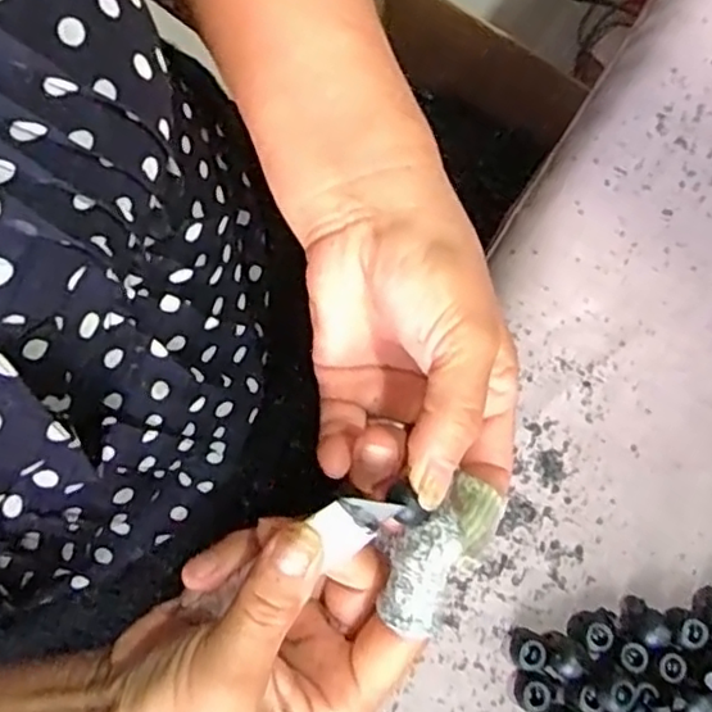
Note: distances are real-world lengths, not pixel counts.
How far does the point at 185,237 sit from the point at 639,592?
0.820ft

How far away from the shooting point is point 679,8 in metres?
0.366

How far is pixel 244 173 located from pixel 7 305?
214mm

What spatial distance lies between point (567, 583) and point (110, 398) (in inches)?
8.24

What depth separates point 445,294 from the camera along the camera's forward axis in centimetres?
24.6

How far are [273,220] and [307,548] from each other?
213mm

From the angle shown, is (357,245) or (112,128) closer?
(112,128)

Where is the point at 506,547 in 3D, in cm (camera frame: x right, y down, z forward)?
(6.6, 8.4, 32.5)

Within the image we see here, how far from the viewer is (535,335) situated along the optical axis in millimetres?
340

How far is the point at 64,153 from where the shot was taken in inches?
8.28

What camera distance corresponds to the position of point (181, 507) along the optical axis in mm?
364

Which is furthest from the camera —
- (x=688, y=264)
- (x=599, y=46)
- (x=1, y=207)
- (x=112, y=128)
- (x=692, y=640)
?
(x=599, y=46)

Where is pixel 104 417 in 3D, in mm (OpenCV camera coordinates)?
(-97, 24, 290)

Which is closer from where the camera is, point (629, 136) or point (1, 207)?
point (1, 207)

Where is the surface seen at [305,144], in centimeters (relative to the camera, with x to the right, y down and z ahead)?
(-1.8, -7.7, 26.9)

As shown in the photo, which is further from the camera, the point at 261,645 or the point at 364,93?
the point at 364,93

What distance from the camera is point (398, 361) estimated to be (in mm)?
290

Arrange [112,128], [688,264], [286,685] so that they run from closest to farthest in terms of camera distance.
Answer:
1. [112,128]
2. [286,685]
3. [688,264]

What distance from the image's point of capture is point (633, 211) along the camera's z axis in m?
0.350

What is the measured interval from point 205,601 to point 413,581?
81 mm

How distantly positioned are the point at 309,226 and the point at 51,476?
12.7 cm

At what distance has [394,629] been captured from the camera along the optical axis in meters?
0.249

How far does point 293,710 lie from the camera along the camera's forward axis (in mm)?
251
